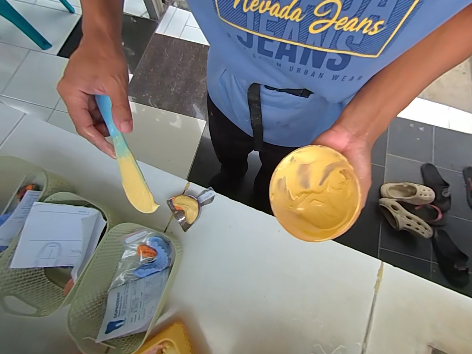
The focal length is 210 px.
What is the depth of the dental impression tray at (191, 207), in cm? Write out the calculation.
Edges: (173, 217), (213, 190)
Physical size ≈ 9.3 cm
Size in the image = √((213 - 173)² + (217 - 190)²) = 48 px
Depth = focal length × physical size / size in the image = 210 × 9.3 / 48 = 40.7 cm
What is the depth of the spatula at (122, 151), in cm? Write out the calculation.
Edges: (95, 95), (149, 213)
Physical size ≈ 15.3 cm
Size in the image = √((149 - 95)² + (213 - 95)²) = 130 px
Depth = focal length × physical size / size in the image = 210 × 15.3 / 130 = 24.7 cm
